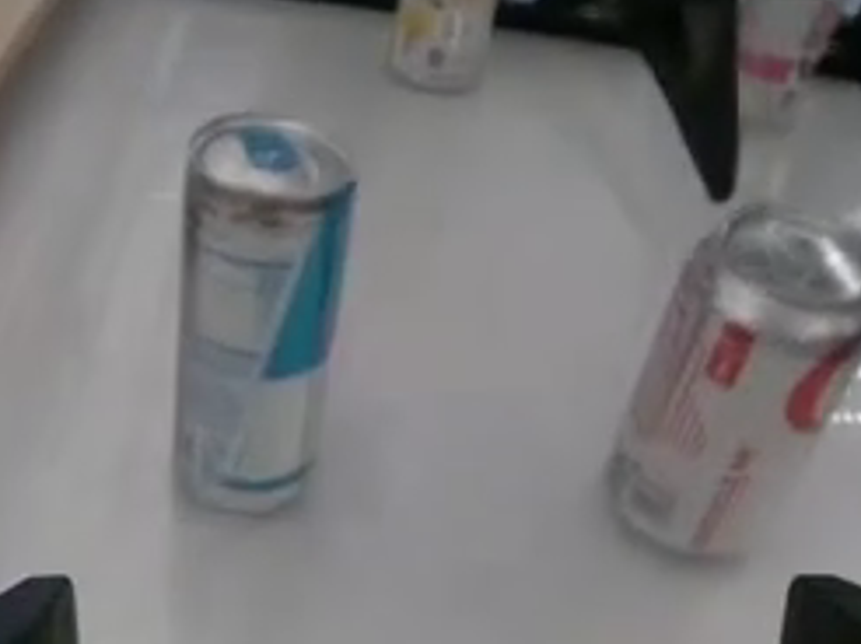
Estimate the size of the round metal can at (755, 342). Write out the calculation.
True span: about 13.1 cm
Opposite edges: (648, 533), (822, 225)
Apparent span = sqrt((822 - 648)^2 + (533 - 225)^2) = 354 px
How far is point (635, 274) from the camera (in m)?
0.596
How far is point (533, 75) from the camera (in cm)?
75.9
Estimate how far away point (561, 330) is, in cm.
54.9
